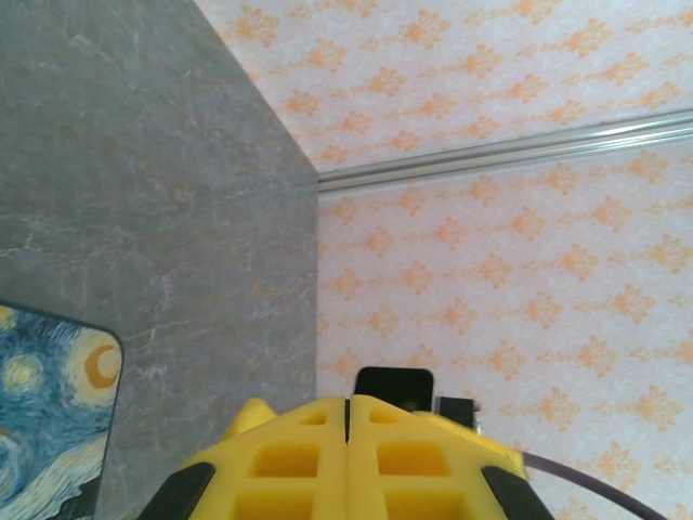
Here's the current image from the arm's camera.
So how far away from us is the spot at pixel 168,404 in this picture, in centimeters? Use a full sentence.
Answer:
The distance from the camera to the spot at pixel 168,404 is 33.9 cm.
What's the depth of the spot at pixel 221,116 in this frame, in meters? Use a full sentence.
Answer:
In this image, the depth of the spot at pixel 221,116 is roughly 0.465 m.
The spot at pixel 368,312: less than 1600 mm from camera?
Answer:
yes
